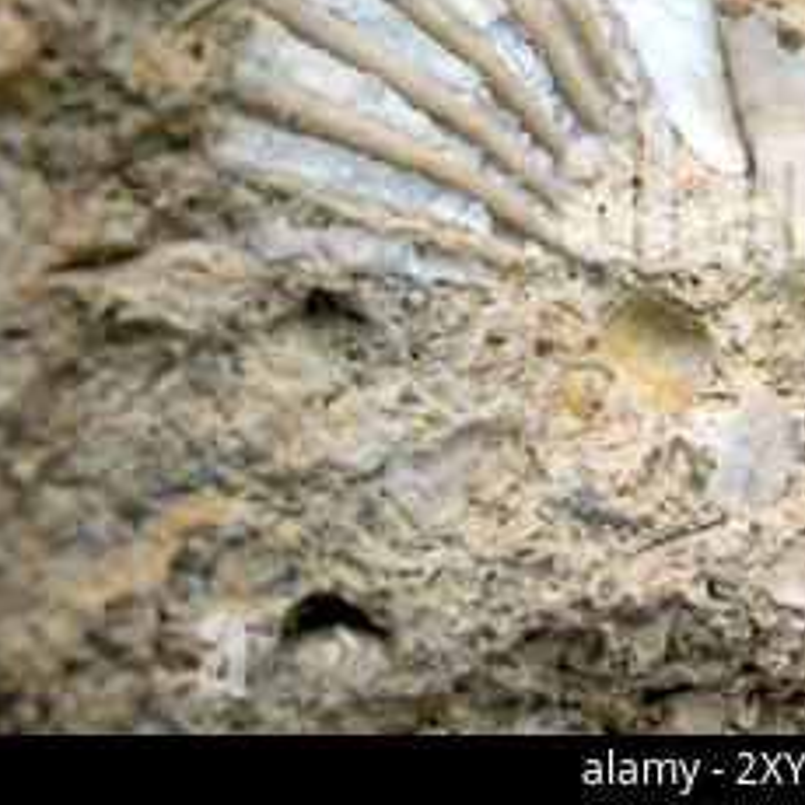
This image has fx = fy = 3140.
The white fossil fragment at pixel [463, 47] lies at roughly 25.1 cm from the camera.
The surface at [78, 593] lies at roughly 24.0 cm from the camera.
The surface at [750, 19] lies at roughly 26.1 cm from the camera.
The surface at [593, 530] lies at roughly 24.7 cm from the camera.
